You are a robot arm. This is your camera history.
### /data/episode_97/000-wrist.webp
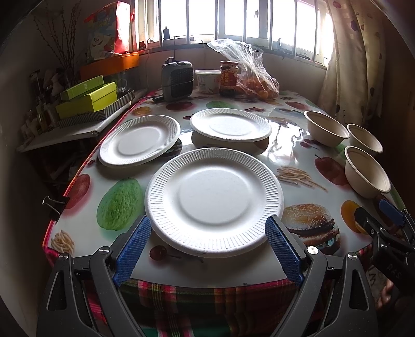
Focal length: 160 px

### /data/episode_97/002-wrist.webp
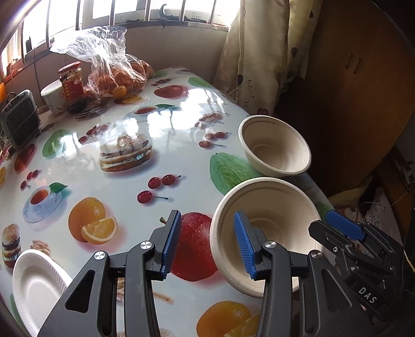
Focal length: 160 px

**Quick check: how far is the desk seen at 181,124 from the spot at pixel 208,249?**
About 0.236m

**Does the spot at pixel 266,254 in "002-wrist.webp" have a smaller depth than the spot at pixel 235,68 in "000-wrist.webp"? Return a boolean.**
True

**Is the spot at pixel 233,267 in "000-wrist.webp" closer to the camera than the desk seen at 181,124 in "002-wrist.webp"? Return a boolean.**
True

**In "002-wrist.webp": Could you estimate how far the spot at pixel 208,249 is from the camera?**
About 0.173m

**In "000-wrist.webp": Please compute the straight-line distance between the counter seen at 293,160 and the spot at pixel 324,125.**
About 0.206m

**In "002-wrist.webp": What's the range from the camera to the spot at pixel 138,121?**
About 0.295m

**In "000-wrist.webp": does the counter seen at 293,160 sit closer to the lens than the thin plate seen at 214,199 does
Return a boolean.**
False

